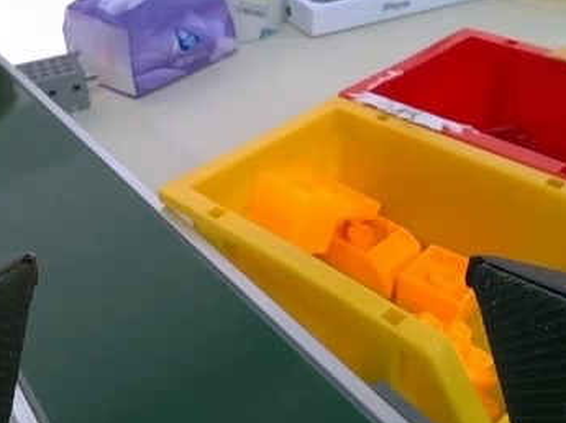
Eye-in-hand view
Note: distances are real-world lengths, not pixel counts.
1. Now find how far the spot at pixel (410, 348) is from the spot at pixel (555, 4).
Approximately 21.7 in.
2. How far does the camera sit from the spot at pixel (555, 4)?
Approximately 25.6 in.
3. From where this photo was taken, how far away is the spot at pixel (410, 348)?
Approximately 8.0 in.
4. What's the distance from my viewpoint to the spot at pixel (10, 113)?
Approximately 14.0 in.
5. camera to the spot at pixel (548, 197) distance pls
Approximately 11.0 in.
6. Along the viewing direction, how far away is the spot at pixel (451, 61)?
Approximately 15.9 in.
